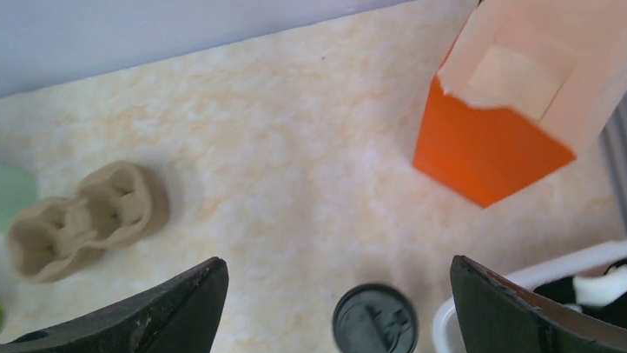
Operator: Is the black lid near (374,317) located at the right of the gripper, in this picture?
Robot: yep
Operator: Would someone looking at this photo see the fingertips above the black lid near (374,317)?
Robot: yep
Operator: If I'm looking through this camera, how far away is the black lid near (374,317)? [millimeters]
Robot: about 381 millimetres
